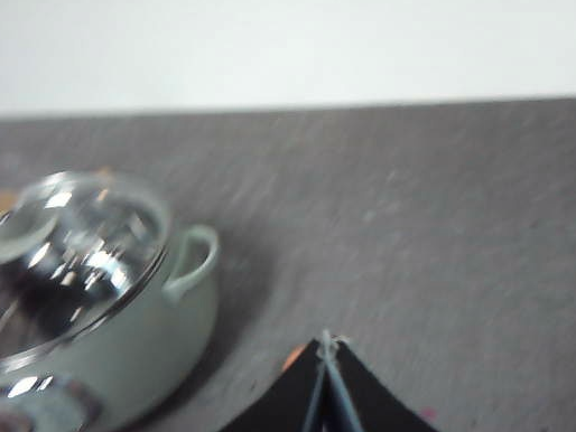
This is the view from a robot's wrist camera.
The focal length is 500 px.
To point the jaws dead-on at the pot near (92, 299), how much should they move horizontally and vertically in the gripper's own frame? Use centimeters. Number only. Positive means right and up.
-23.9, -15.6

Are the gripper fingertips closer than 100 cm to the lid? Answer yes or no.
yes

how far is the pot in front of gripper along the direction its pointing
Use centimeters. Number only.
34.3

